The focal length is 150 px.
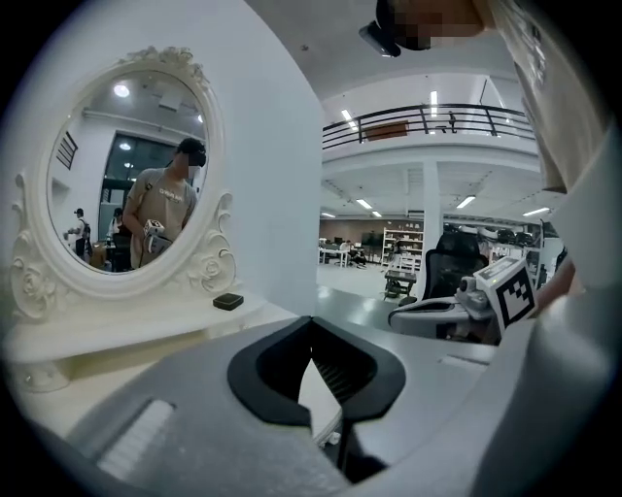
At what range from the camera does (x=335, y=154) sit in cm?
278.2

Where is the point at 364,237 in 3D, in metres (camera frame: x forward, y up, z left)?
(4.880, 0.311, -1.849)

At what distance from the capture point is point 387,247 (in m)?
4.717

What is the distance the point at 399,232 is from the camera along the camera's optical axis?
4.472 meters

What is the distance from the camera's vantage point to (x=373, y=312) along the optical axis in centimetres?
219.5

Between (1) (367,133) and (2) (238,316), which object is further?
(1) (367,133)

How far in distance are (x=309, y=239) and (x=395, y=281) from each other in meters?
2.966

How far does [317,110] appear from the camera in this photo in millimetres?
830

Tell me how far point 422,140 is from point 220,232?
3121mm

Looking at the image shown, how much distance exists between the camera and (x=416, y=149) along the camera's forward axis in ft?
6.310

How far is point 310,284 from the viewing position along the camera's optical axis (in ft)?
2.983

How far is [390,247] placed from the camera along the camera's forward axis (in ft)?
15.319

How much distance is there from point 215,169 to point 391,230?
17.102 ft

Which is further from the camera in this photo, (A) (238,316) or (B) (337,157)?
(B) (337,157)

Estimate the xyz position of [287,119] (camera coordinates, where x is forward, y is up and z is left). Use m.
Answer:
(0.608, 0.648, 0.123)

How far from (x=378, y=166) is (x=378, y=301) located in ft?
8.432

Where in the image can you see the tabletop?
[146, 334]

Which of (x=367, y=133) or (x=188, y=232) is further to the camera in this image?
(x=367, y=133)
